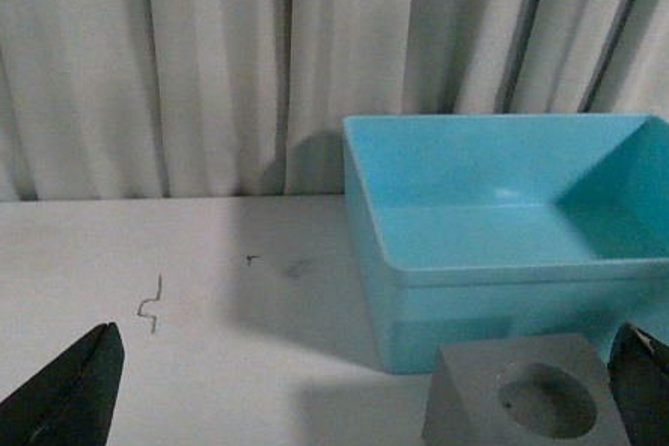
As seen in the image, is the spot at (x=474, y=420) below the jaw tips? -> Yes.
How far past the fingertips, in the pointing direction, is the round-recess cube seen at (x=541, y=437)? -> 114 millimetres along the approach axis.
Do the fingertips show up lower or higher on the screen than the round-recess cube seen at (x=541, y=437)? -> In the picture, the fingertips appear higher than the round-recess cube seen at (x=541, y=437).
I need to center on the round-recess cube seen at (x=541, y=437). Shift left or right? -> Pretty sure it's right.
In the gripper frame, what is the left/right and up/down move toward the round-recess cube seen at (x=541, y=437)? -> It's 107 millimetres to the right and 171 millimetres down.
